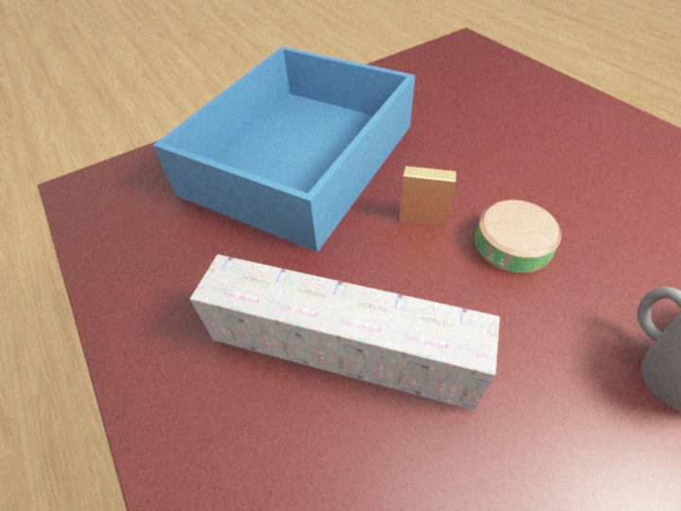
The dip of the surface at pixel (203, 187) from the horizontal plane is 90 degrees.
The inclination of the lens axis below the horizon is 51 degrees.
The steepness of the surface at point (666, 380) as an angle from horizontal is 85 degrees.
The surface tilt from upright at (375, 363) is 0 degrees.
